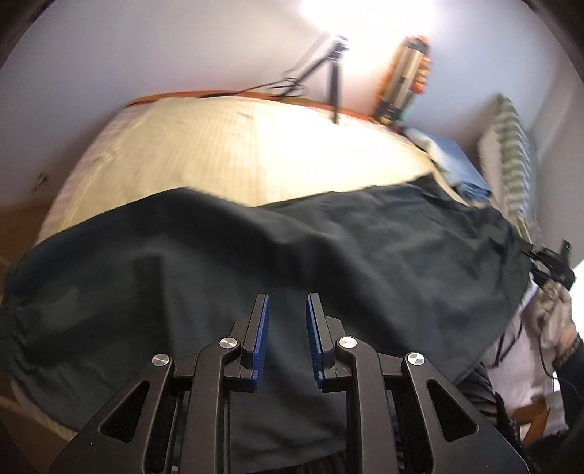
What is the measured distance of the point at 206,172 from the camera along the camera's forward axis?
225mm

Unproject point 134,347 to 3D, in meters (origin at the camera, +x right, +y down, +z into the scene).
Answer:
(-0.098, 0.068, 0.106)

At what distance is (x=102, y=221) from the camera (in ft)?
0.455

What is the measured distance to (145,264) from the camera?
13.8cm

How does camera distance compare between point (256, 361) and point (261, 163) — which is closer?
point (256, 361)

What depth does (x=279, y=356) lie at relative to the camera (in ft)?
0.429

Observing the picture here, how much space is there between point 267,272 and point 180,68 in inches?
20.54

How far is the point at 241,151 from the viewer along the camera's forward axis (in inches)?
10.30

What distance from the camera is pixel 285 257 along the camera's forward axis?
0.562ft

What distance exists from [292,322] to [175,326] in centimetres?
8.1

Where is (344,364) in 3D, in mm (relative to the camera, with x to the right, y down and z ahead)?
(19, 43, 68)

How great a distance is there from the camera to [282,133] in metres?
0.316

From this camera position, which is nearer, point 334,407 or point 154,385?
point 154,385

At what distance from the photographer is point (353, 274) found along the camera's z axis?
0.172 meters

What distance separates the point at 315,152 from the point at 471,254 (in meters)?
0.277

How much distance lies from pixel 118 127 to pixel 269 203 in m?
0.314

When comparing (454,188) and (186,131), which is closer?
(186,131)

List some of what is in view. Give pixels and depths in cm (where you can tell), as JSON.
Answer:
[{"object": "tripod", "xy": [332, 73], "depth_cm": 41.6}, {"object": "striped pillow", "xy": [511, 153]}, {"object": "cream bed", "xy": [237, 153], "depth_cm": 25.8}]
